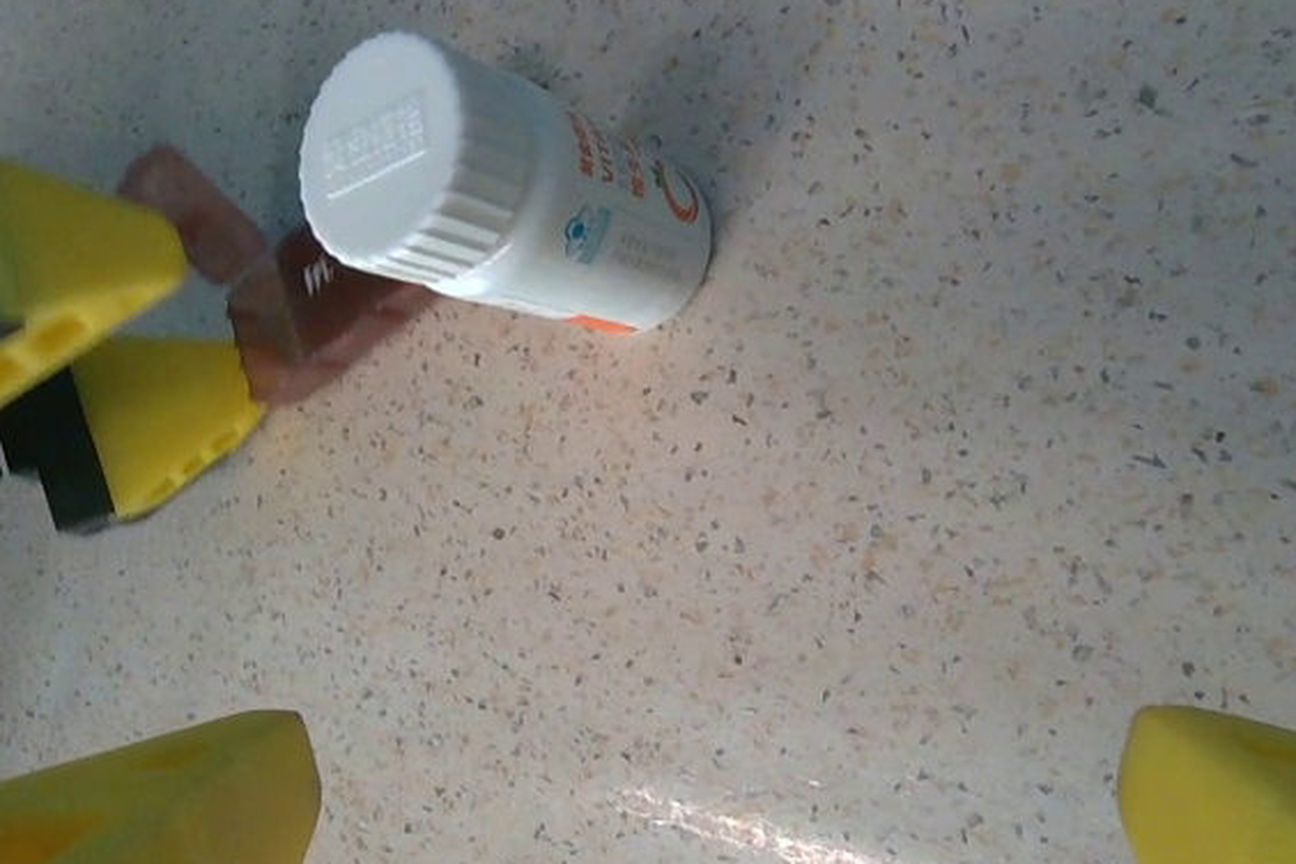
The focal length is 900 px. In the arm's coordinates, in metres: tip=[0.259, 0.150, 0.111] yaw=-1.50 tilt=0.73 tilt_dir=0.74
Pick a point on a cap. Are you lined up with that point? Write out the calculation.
Cap: pixel (414, 148)
Spot straight below the gripper: (960, 632)
Error right in the picture ≈ -0.065 m
Error up in the picture ≈ 0.085 m
Picture right, in the arm's axes = (cos(yaw), sin(yaw)) = (cos(-1.50), sin(-1.50)) = (0.071, -0.997)
Picture up, in the arm's axes = (-sin(yaw), cos(yaw)) = (0.997, 0.071)
Move = error right × picture right + error up × picture up = -0.065 × (0.071, -0.997) + 0.085 × (0.997, 0.071) = (0.080, 0.071) m
New position = tip + move = (0.259, 0.150) + (0.080, 0.071) = (0.339, 0.221) m
Distance to move = √(0.080² + 0.071²) = 0.107 m
Lined up (within 0.02 m)? 0.107 ≥ 0.02, so no
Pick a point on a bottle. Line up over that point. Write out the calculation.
Bottle: pixel (451, 180)
Spot straight below the gripper: (960, 632)
Error right in the picture ≈ -0.059 m
Error up in the picture ≈ 0.078 m
Picture right, in the arm's axes = (cos(yaw), sin(yaw)) = (cos(-1.50), sin(-1.50)) = (0.071, -0.997)
Picture up, in the arm's axes = (-sin(yaw), cos(yaw)) = (0.997, 0.071)
Move = error right × picture right + error up × picture up = -0.059 × (0.071, -0.997) + 0.078 × (0.997, 0.071) = (0.074, 0.064) m
New position = tip + move = (0.259, 0.150) + (0.074, 0.064) = (0.333, 0.214) m
Distance to move = √(0.074² + 0.064²) = 0.098 m
Lined up before the move (within 0.02 m)? 0.098 ≥ 0.02, so no
